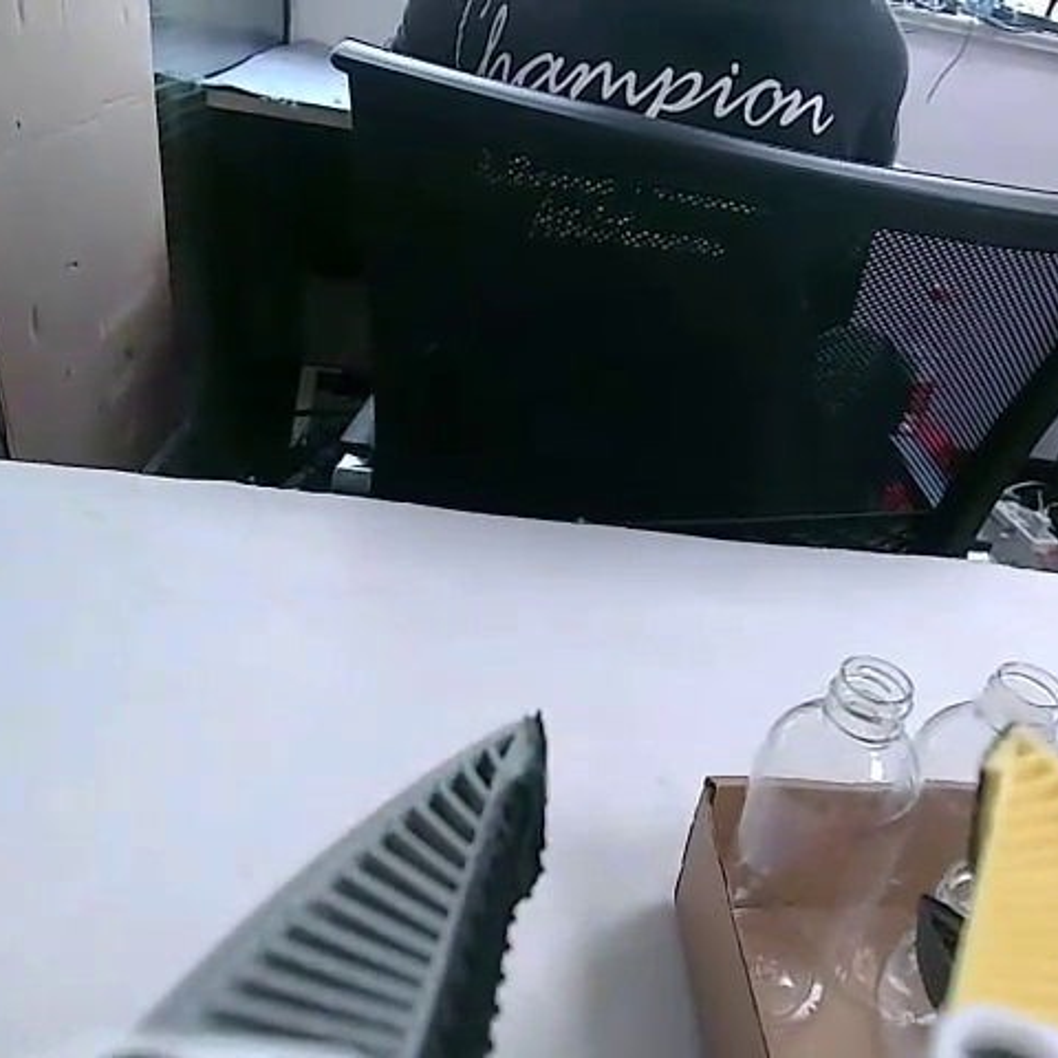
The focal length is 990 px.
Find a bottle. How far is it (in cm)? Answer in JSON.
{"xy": [836, 781], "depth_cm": 24.2}
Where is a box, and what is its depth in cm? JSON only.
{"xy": [719, 968], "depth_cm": 26.3}
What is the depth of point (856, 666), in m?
0.24
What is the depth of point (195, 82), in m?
1.41
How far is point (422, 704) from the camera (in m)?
0.37
